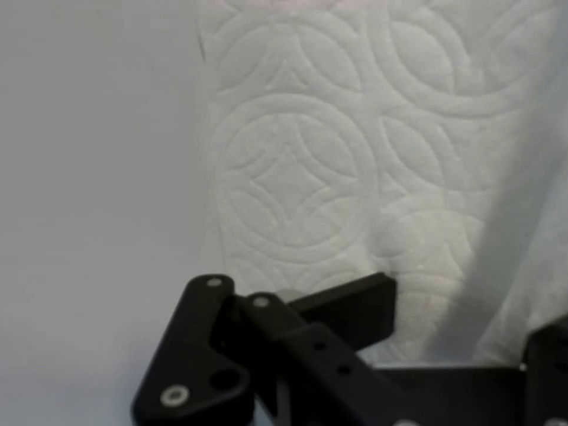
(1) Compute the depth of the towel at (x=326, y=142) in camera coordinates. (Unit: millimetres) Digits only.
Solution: 121
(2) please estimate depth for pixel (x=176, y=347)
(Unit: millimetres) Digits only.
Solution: 98
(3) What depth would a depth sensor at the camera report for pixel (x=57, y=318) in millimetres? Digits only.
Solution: 169
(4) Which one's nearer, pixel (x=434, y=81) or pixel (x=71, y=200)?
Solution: pixel (x=434, y=81)
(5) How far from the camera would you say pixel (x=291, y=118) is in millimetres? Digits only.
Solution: 120
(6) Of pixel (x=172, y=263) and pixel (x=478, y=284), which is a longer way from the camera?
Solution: pixel (x=172, y=263)
